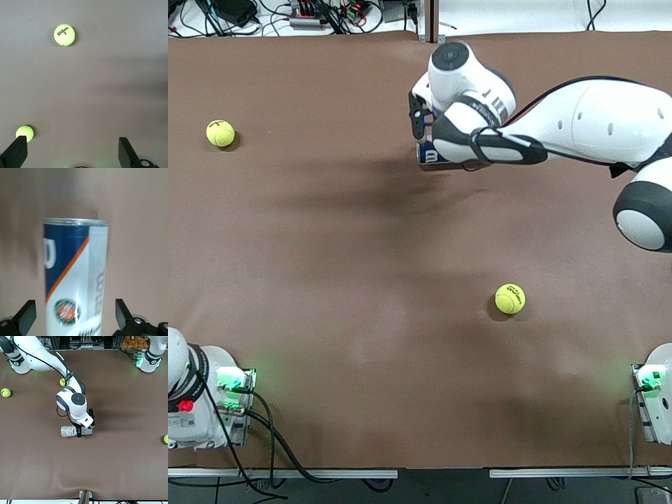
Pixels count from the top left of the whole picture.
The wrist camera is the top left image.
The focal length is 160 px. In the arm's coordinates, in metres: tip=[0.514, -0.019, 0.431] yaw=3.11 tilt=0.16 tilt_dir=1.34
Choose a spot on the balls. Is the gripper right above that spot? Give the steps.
Balls: at (64, 35)
Going straight down, the gripper lands at: (83, 75)
Error right in the image ≈ -0.057 m
Error up in the image ≈ 0.140 m
Image right, in the arm's axes = (cos(yaw), sin(yaw)) = (cos(3.11), sin(3.11)) = (-1.000, 0.032)
Image up, in the arm's axes = (-sin(yaw), cos(yaw)) = (-0.032, -1.000)
Move = error right * image right + error up * image up = -0.057 * (-1.000, 0.032) + 0.140 * (-0.032, -1.000) = (0.053, -0.142) m
Target = tip + move = (0.514, -0.019) + (0.053, -0.142) = (0.567, -0.161) m
Distance to move = sqrt(0.053^2 + (-0.142)^2) = 0.152 m
Lined up (within 0.02 m)? 0.152 >= 0.02, so no
